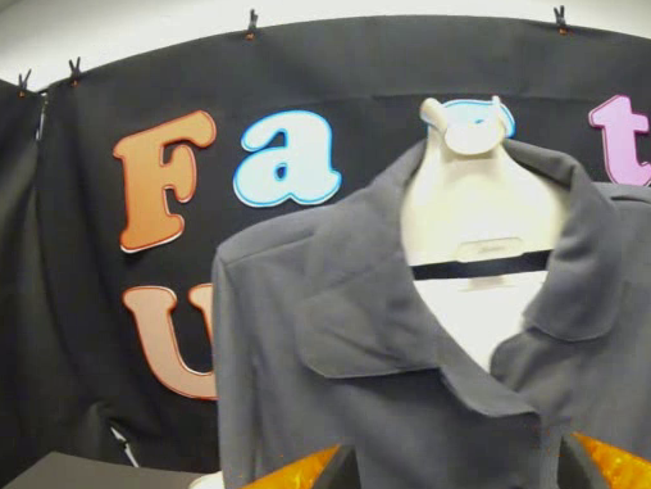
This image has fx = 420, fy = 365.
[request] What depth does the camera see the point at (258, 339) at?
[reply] 30.2cm
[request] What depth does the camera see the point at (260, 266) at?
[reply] 31.6cm
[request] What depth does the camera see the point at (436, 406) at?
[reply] 25.5cm
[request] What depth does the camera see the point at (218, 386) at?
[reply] 28.8cm
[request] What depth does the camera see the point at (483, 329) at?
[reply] 26.2cm
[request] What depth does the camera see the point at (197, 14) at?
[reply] 113.7cm
